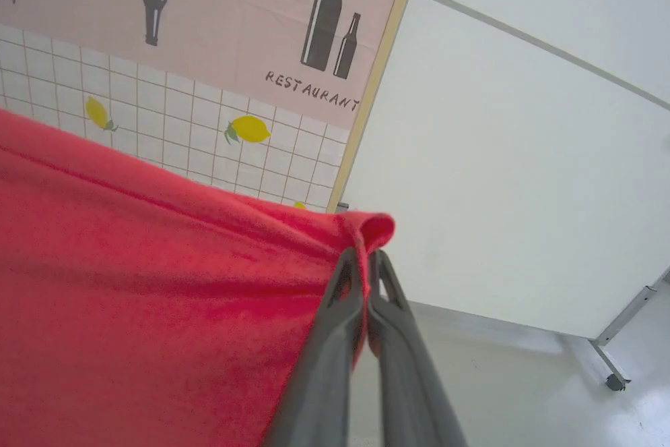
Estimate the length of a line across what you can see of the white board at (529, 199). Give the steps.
Real size ≈ 77.5 cm
Edges: (478, 314), (588, 71)
Size in pixels = √((588 − 478)² + (314 − 71)²) = 267 px
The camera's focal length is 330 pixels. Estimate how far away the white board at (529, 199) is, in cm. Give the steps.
Distance from the camera = focal length × real size ÷ size in pixels = 330 × 77.5 ÷ 267 = 95.8 cm
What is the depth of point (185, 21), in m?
0.55
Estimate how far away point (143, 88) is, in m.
0.60
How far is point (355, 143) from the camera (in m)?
0.67
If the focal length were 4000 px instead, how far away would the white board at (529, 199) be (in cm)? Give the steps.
Distance from the camera = focal length × real size ÷ size in pixels = 4000 × 77.5 ÷ 267 = 1161.0 cm
